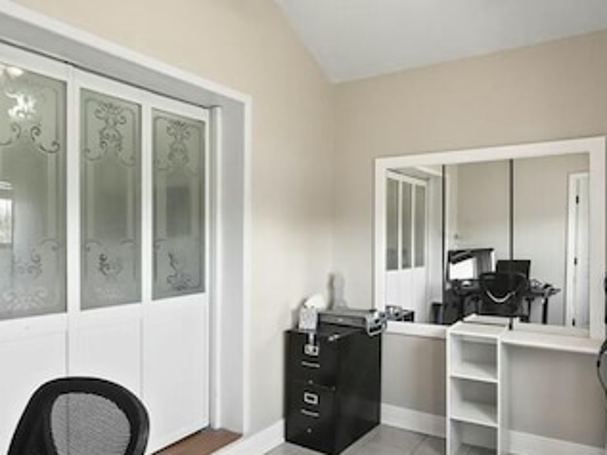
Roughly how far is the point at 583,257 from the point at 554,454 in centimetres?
127

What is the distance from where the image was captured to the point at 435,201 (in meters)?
3.47

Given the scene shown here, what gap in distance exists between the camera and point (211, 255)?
3073mm

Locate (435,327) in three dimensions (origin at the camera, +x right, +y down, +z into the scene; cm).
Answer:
(97, 75, 336)

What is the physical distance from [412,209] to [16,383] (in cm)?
275

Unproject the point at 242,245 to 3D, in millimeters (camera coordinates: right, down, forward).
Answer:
(-387, 133, 2979)

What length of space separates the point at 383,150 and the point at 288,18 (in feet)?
3.75

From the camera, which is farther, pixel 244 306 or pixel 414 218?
pixel 414 218

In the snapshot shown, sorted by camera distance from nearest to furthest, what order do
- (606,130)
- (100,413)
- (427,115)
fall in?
(100,413) < (606,130) < (427,115)

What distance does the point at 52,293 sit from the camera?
2.24m

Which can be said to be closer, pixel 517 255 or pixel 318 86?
pixel 517 255

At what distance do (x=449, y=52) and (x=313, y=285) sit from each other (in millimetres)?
1906

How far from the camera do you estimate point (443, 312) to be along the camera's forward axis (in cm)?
338

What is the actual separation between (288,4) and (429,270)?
2.11 m

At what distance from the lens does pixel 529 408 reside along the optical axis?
2.95m

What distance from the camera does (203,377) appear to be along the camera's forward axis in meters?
3.03

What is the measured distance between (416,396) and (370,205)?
149cm

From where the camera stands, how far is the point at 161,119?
284cm

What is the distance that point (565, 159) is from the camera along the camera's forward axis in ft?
9.77

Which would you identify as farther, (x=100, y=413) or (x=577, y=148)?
(x=577, y=148)

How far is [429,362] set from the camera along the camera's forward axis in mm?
3339

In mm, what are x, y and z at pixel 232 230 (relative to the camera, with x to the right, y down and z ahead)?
(-453, 36, 3020)

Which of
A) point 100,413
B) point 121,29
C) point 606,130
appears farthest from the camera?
point 606,130
